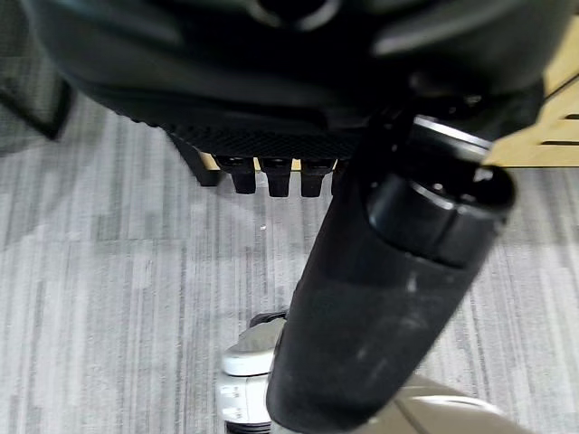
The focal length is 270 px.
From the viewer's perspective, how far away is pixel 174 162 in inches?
27.03

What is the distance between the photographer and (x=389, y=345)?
63 millimetres

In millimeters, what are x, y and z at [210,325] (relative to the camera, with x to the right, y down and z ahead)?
(-208, 219, 612)

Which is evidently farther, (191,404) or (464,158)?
(191,404)

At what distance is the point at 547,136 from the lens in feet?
1.733

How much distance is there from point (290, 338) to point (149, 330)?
2.138 ft

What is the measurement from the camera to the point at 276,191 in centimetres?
17.3

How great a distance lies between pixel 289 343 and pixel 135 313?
663 mm

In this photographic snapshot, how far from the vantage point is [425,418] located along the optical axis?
0.378ft

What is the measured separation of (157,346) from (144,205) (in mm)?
323

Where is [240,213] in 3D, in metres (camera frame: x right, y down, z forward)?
(-0.155, -0.033, 0.671)

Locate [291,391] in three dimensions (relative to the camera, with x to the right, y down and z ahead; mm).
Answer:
(-4, 50, 83)

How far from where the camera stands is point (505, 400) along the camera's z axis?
2.083 feet

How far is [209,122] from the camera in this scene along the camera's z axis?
0.064 m

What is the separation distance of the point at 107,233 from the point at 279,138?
0.721m

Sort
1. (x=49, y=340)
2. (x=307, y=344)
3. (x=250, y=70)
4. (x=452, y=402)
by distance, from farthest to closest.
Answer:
(x=49, y=340) → (x=452, y=402) → (x=307, y=344) → (x=250, y=70)

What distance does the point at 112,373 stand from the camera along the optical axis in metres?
0.577

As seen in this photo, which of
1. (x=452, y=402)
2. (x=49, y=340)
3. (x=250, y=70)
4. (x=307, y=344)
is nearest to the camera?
(x=250, y=70)

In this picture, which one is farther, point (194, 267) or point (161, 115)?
point (194, 267)

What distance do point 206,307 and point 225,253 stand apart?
0.420 feet

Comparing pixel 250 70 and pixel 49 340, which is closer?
pixel 250 70

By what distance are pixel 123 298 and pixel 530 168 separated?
3.606ft

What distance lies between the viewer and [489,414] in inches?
4.77
